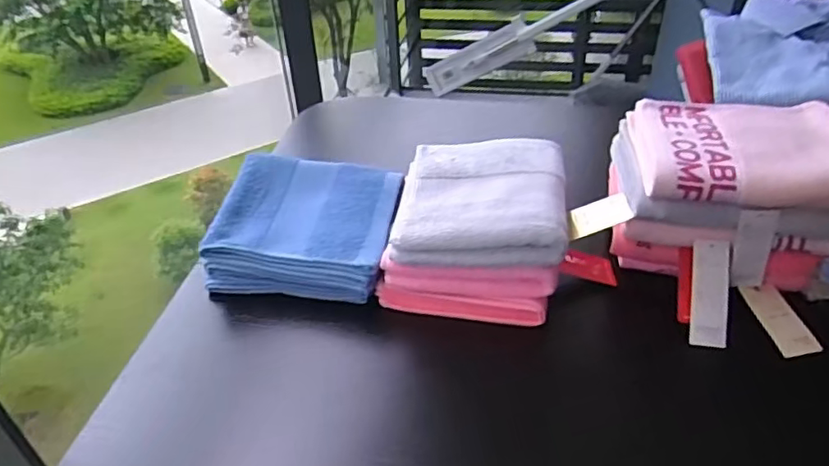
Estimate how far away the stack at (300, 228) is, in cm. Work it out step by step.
Edge pixels: (201, 239), (388, 238)
True size ~ 20.1 cm
Size in pixels = sqrt((388 - 201)**2 + (239 - 238)**2) = 187 px
Focal length ~ 600 px
Distance from the camera = focal length * true size / size in pixels = 600 * 20.1 / 187 = 64.5 cm
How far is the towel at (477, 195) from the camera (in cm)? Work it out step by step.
Edge pixels: (395, 214), (567, 214)
True size ~ 17.4 cm
Size in pixels = 567 - 395 = 172 px
Distance from the camera = focal length * true size / size in pixels = 600 * 17.4 / 172 = 60.7 cm
